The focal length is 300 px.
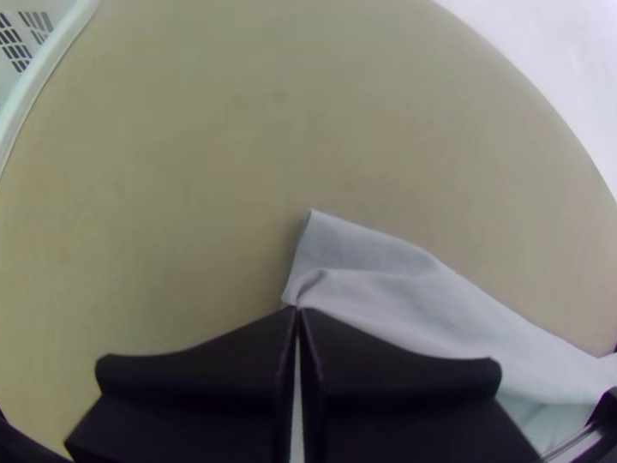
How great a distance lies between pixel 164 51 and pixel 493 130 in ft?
0.833

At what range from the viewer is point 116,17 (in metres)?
0.139

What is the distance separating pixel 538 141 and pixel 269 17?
0.271 meters

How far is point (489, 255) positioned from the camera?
0.191 metres

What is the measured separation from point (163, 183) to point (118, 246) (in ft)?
0.139

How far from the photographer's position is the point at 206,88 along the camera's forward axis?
0.152 metres

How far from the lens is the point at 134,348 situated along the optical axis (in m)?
0.133

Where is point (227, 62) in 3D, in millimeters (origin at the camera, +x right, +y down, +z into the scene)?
(-49, -105, 156)

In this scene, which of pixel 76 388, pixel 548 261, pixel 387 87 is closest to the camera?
pixel 76 388

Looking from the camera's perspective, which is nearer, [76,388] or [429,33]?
[76,388]

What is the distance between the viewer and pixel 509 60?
225 mm

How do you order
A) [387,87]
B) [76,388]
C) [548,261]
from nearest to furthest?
1. [76,388]
2. [387,87]
3. [548,261]

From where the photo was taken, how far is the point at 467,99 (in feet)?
0.649

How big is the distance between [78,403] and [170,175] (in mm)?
157

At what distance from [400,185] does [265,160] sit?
83 mm

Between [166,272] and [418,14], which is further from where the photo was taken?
[418,14]

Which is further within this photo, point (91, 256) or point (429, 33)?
point (429, 33)

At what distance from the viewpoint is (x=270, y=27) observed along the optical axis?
164mm

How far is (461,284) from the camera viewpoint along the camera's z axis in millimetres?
177

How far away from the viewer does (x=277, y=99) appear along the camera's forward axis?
161 mm

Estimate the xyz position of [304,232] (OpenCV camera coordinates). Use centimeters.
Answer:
(-0.2, 0.1, 15.9)

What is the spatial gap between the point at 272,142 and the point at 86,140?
0.114 meters

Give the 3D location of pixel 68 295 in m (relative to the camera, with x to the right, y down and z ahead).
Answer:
(-0.137, 0.036, 0.125)
